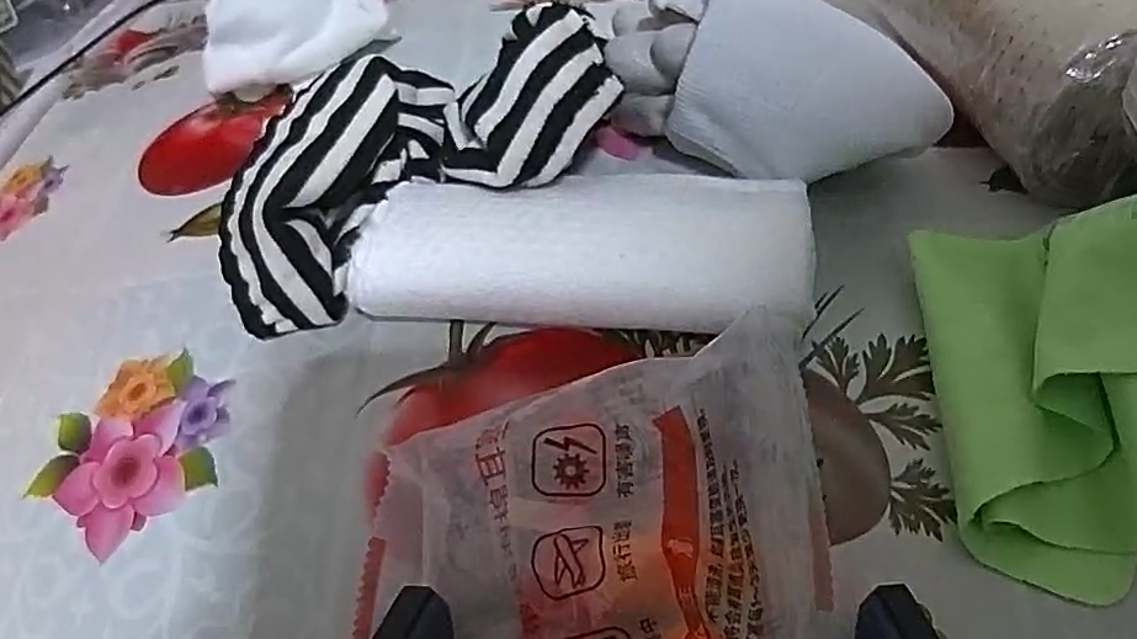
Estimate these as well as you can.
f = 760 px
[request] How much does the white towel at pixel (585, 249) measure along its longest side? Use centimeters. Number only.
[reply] 9.8
